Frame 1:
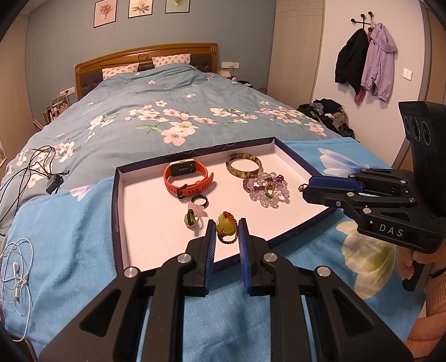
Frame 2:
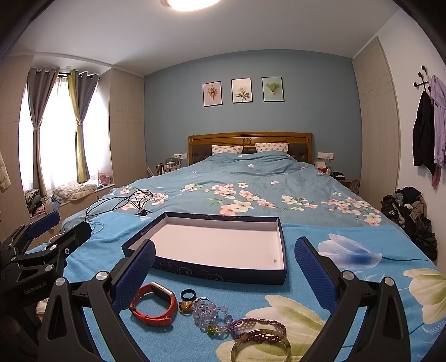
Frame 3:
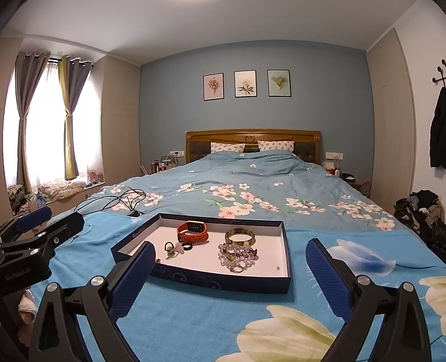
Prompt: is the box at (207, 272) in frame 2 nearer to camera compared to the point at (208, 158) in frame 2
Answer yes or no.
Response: yes

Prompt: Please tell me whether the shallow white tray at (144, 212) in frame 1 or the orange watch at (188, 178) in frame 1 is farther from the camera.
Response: orange watch

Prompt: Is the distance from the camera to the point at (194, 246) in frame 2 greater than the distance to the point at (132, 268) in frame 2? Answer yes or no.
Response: yes

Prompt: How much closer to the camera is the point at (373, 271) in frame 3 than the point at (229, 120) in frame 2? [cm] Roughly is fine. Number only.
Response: 212

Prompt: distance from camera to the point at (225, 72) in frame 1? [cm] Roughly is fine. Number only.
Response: 206

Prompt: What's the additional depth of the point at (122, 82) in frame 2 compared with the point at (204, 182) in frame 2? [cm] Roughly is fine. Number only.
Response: 95

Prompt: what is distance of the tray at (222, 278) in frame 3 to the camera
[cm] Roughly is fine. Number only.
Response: 22

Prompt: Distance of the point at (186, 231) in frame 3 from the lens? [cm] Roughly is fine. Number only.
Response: 41

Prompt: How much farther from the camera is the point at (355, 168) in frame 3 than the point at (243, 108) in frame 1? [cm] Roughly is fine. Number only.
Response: 119

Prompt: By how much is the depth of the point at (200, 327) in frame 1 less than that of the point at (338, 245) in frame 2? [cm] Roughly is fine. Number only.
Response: 18

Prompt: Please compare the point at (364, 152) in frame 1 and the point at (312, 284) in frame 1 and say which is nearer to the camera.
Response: point at (312, 284) in frame 1

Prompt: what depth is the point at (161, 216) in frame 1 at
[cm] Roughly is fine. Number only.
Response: 21

